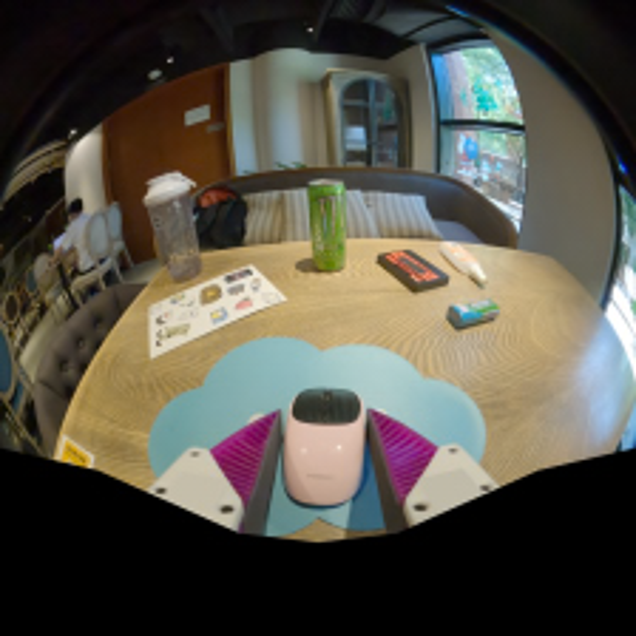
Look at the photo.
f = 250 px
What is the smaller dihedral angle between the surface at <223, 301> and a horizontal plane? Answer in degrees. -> 0
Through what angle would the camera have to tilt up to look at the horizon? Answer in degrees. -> 38
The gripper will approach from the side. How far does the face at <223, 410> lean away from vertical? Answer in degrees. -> 89
